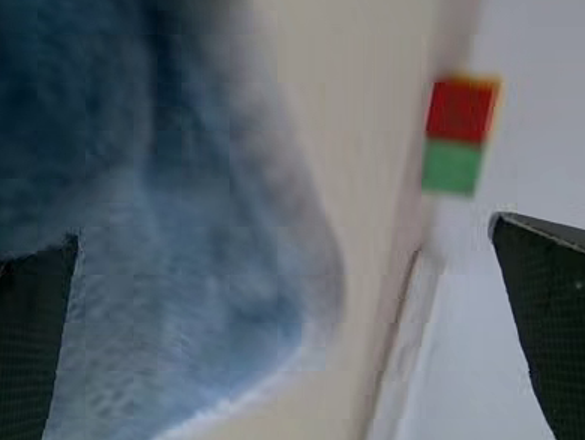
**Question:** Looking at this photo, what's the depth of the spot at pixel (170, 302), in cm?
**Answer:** 11.7 centimeters

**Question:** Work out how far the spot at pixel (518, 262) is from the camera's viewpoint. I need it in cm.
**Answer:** 9.9 centimeters

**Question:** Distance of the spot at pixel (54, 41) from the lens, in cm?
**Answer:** 6.7 centimeters

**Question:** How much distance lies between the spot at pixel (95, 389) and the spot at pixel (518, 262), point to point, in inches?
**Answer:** 3.0 inches

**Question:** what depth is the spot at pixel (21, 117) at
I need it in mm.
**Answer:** 67 millimeters

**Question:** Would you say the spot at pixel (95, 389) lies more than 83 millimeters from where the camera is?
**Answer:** yes

